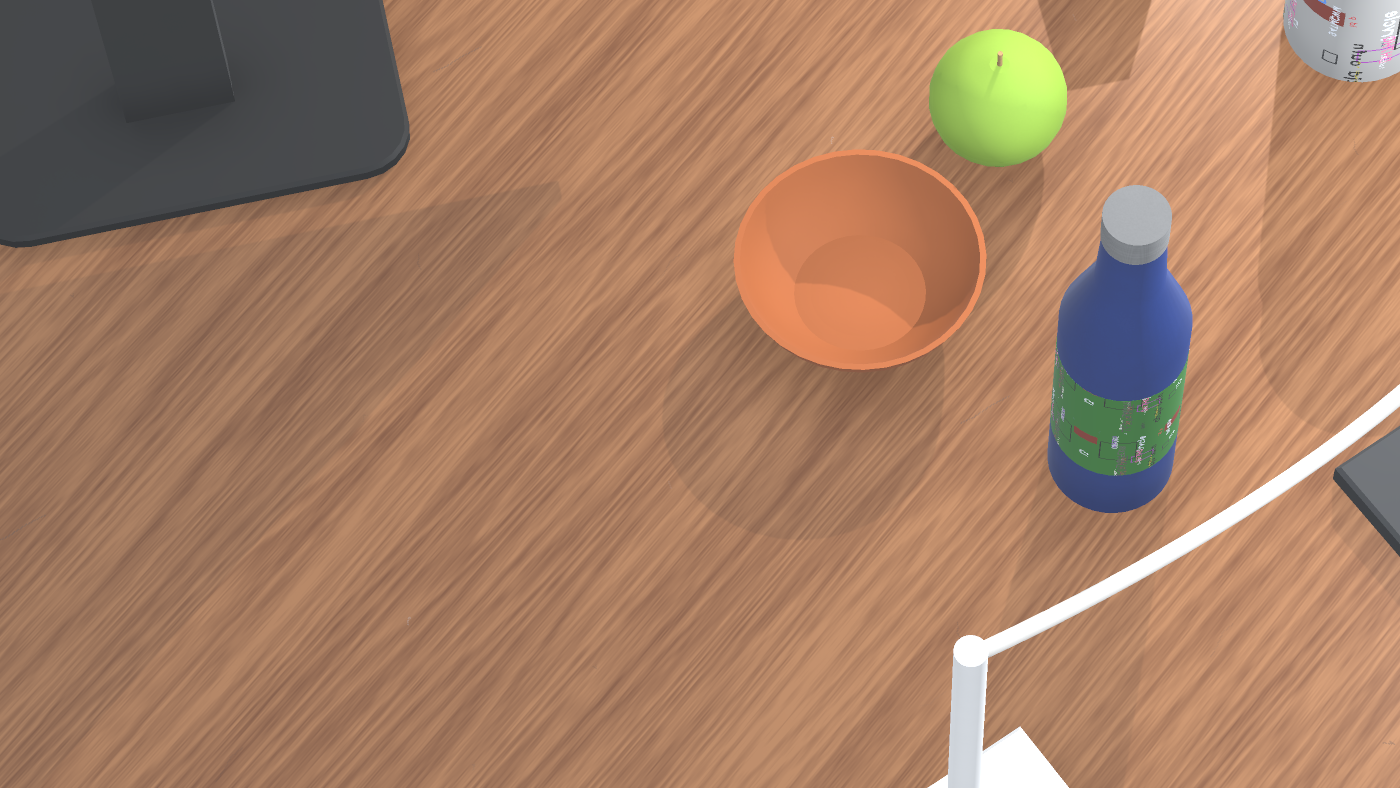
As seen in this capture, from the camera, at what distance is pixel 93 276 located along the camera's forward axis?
2154 millimetres

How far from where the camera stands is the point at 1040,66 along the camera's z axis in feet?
6.971

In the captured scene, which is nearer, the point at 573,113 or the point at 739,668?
the point at 739,668

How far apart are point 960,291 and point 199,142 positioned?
38.7cm

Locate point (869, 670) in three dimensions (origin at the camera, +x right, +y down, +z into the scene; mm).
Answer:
(79, 129, 2043)

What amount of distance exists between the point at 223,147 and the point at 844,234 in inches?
12.27

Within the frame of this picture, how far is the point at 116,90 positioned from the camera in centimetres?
219.2

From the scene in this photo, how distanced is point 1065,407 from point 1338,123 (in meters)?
0.260

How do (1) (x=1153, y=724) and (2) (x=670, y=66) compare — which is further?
(2) (x=670, y=66)

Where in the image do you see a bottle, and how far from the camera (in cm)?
(1120,362), 194.8 cm

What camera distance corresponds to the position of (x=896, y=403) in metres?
2.107

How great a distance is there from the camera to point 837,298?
213.0 centimetres

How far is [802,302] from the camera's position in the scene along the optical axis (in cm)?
213.0

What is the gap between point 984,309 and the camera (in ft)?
6.986

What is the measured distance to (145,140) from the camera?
217.8 cm

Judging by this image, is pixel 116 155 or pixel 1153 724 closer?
pixel 1153 724

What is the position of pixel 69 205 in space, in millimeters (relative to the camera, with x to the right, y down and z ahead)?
(-311, -93, 2162)

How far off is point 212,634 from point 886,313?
1.180 ft
